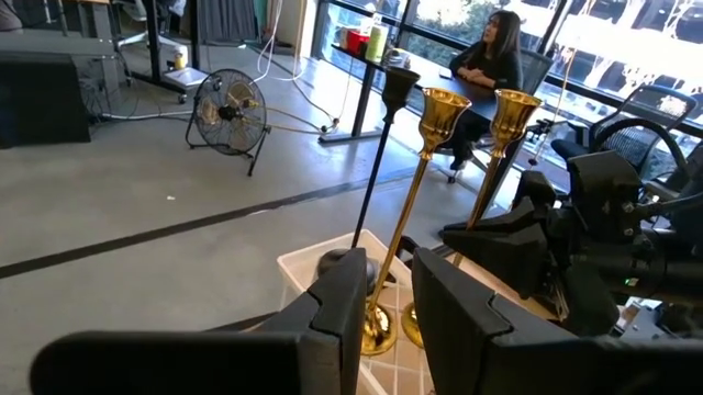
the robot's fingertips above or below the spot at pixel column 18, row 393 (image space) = above
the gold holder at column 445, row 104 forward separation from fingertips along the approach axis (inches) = 5.6
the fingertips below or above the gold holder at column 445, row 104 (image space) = below
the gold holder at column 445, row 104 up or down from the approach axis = up
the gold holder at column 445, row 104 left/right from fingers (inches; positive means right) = +1.9
